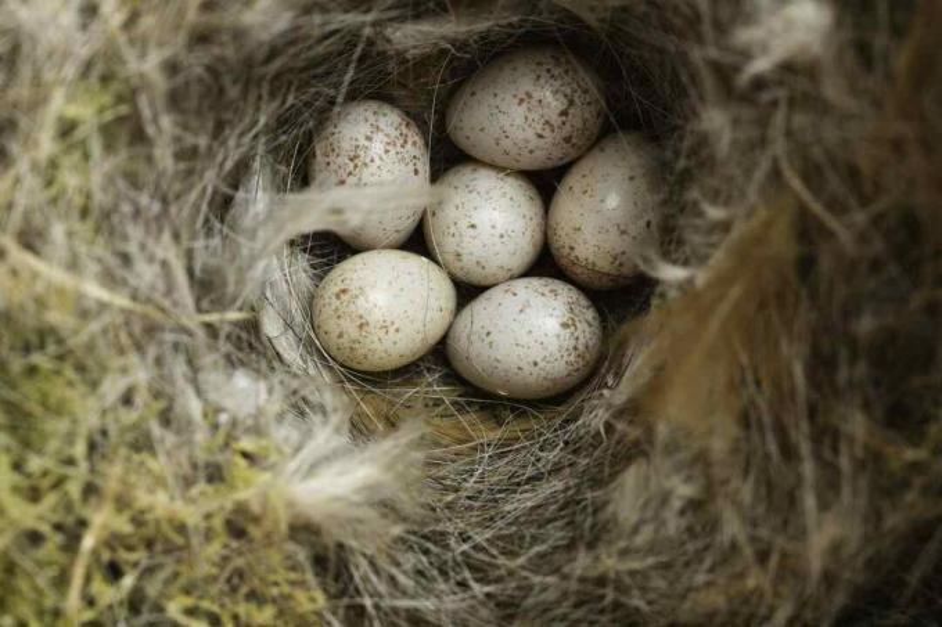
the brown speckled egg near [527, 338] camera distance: 13 centimeters
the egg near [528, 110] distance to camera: 13 centimeters
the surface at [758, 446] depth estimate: 11 centimeters
